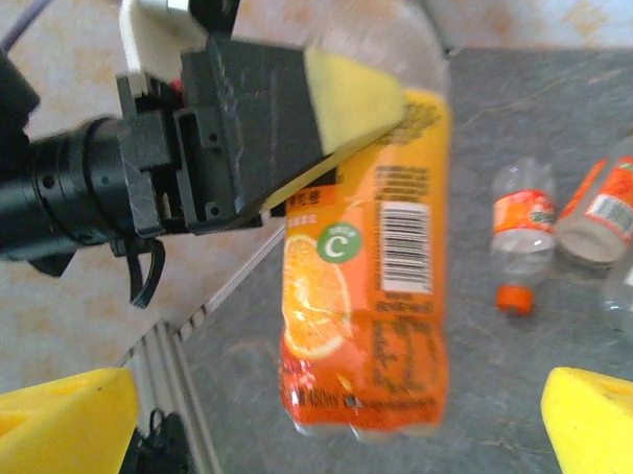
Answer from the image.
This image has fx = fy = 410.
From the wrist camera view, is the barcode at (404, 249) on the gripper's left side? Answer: No.
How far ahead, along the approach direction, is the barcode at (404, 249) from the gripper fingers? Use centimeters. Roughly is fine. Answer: 7
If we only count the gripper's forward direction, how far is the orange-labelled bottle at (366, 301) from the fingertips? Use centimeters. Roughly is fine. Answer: 5
